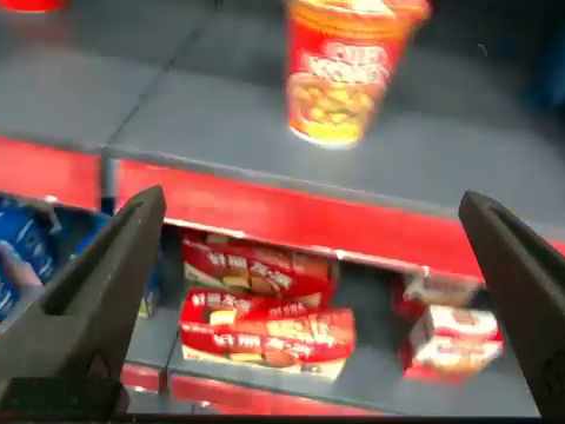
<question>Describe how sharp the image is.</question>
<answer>Blurry and soft</answer>
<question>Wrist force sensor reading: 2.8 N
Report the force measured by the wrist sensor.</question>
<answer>The wrist force sensor reads 2.8 N.</answer>
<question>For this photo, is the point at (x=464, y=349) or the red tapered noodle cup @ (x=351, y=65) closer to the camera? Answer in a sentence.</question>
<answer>The red tapered noodle cup @ (x=351, y=65) is nearer the lens.</answer>
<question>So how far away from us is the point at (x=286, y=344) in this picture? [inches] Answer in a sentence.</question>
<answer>I'd estimate 20.1 in.</answer>
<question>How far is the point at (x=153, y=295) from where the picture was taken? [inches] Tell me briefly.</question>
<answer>Roughly 23.3 in from the viewpoint.</answer>
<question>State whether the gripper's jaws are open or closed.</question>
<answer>The gripper's jaws are open.</answer>
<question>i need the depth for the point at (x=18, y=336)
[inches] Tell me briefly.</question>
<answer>2.7 in from the camera.</answer>
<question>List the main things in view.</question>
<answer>Noodle cup, red packages, blue packages, red-edged shelves, gripper jaws</answer>
